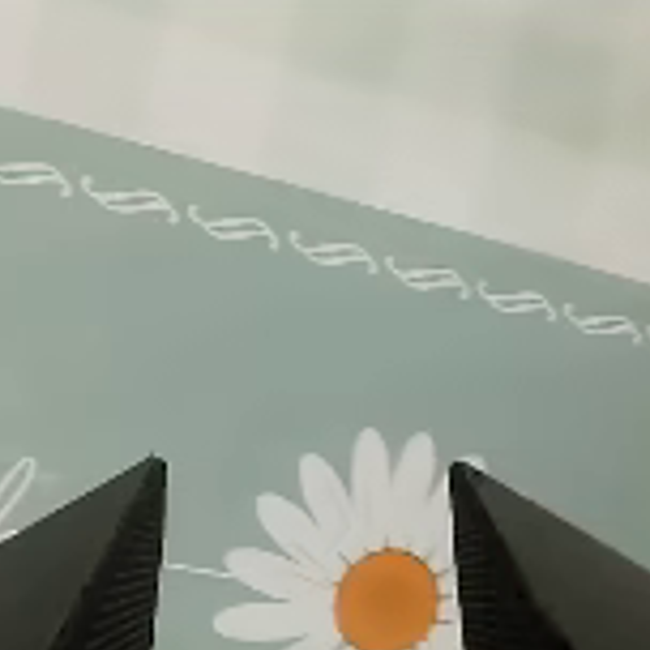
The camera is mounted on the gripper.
From the viewpoint of this photo, the spot at pixel [446, 109] is 35.6 centimeters away.
The range from the camera to the spot at pixel [130, 451] is 33.4 centimeters.
The picture puts the spot at pixel [62, 91] at a depth of 32.5 centimeters.
The depth at the spot at pixel [622, 198] is 37.3 centimeters.
The spot at pixel [104, 361] is at a depth of 33.2 centimeters.
The picture puts the spot at pixel [168, 579] at a depth of 33.7 centimeters.
The z-distance from the camera to the spot at pixel [579, 19] is 36.6 centimeters.
Measured in 3D, the distance from the spot at pixel [104, 361] to the spot at pixel [130, 451] is 3.1 centimeters.
